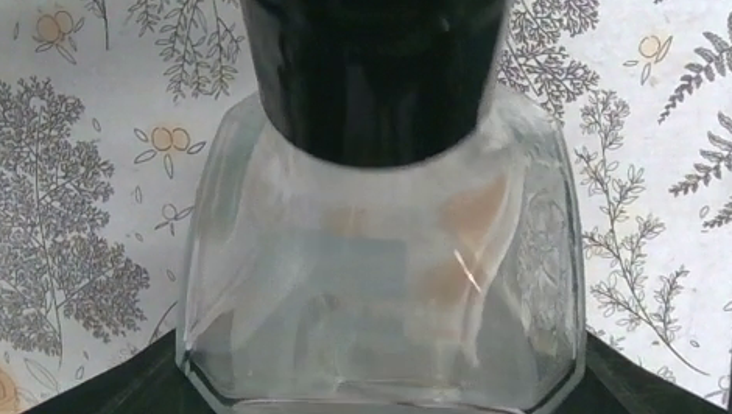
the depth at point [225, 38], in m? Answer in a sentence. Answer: The distance between the lens and point [225, 38] is 0.266 m.
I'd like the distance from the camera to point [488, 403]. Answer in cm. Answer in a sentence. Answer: The depth of point [488, 403] is 10.0 cm.
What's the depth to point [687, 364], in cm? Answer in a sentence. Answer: From the lens, point [687, 364] is about 27.5 cm away.
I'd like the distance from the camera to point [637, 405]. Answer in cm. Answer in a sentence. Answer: The camera is separated from point [637, 405] by 8.7 cm.
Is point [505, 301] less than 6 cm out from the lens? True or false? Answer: false
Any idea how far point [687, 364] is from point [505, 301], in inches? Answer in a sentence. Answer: As the crow flies, point [687, 364] to point [505, 301] is 8.6 in.
